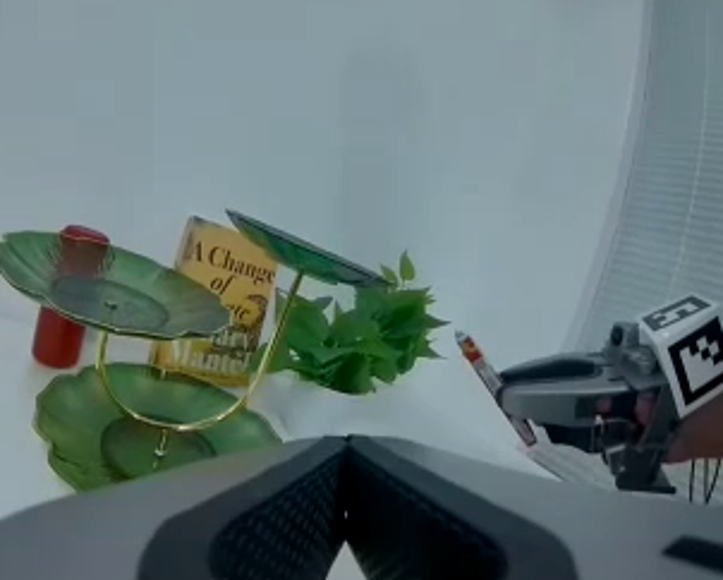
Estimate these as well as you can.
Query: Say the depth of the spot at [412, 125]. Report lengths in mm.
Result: around 707 mm
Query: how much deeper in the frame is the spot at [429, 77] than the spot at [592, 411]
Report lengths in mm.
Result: around 441 mm
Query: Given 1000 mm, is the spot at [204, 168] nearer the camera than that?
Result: yes
